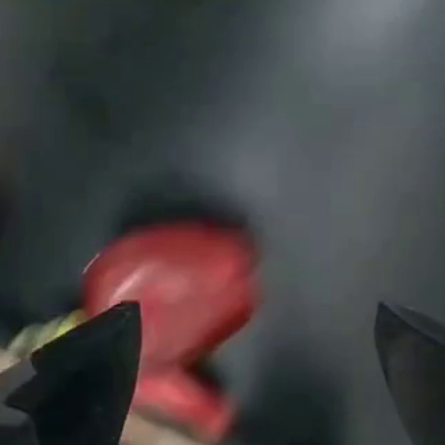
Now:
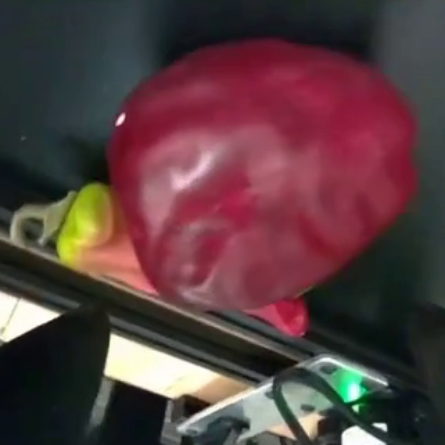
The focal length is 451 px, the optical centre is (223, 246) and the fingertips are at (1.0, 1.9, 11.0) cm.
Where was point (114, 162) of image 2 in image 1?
[87, 292]
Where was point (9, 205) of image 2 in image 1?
[12, 332]
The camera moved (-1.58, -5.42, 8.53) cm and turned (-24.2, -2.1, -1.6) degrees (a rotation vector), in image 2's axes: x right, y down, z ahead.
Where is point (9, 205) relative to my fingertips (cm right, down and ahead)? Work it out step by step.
Same point in image 1: (12, 332)
Lens distortion: small
With the camera's turn undone = (12, 332) rotated by (24.2, 2.1, 1.6) degrees = (30, 133)
Disparity in y = 133 - 205 = -72 px
Pixels from centre = 133 - 246 = -113 px
Depth = (focal length * move down - pixels from centre * move ahead) / disparity = (451 * (-5.42) - (-113) * 8.53) / (-72) = (-2444.42 - (-963.89)) / (-72) = -1480.53 / (-72) = 20.6 cm
Right of the camera = (x - centre x) * depth / focal length = (9 - 223) * 20.6 / 451 = -9.8 cm
Down from the camera = (y - centre y) * depth / focal length = (205 - 246) * 20.6 / 451 = -1.9 cm
Offset = (right, down, depth) - fingertips = (-9.8, -1.9, 20.6) - (1.0, 1.9, 11.0) = (-10.8, -3.8, 9.6) cm
Would the fingertips close on that exact spot? no
